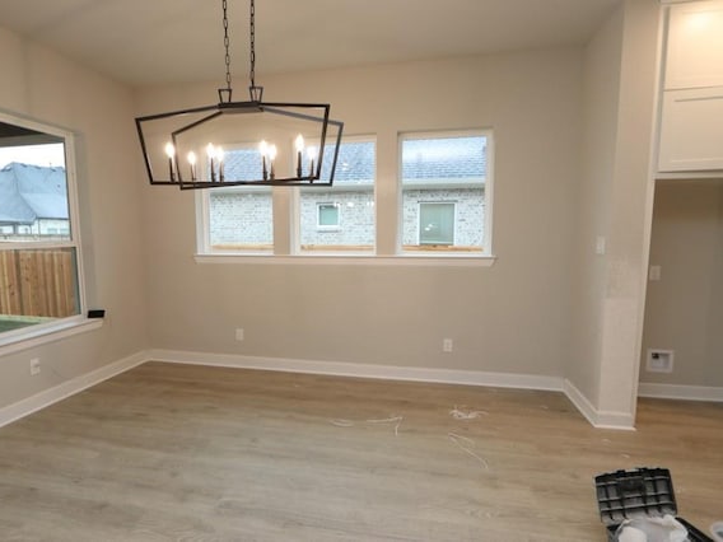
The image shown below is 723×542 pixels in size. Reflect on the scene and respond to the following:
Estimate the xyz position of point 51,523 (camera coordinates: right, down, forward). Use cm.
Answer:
(-150, 122, 182)

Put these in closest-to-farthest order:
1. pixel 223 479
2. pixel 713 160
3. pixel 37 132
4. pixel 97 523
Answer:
pixel 97 523
pixel 223 479
pixel 713 160
pixel 37 132

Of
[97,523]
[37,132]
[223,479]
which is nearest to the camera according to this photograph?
[97,523]

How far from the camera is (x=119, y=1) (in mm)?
2492

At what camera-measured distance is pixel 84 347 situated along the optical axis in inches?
135

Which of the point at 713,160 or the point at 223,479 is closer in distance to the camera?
the point at 223,479

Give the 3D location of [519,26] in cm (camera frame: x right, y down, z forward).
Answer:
(115, -178, 287)

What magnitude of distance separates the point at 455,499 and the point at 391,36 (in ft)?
10.4

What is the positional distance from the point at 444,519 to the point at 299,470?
33.8 inches

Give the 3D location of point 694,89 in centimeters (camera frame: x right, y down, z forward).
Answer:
(212, -116, 256)

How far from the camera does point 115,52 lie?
3.17 m

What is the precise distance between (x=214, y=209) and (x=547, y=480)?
3.67m

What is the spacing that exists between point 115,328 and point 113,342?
138 mm

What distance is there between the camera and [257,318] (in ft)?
13.0

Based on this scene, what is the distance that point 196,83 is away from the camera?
381 centimetres

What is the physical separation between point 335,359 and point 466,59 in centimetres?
296

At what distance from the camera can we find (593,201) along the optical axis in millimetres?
3005

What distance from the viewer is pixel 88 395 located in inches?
129

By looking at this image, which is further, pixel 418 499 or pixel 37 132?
pixel 37 132

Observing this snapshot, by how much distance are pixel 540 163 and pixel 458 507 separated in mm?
2697

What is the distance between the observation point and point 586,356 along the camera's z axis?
3.11m

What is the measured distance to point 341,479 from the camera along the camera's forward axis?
2.21m

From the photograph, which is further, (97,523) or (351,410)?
(351,410)
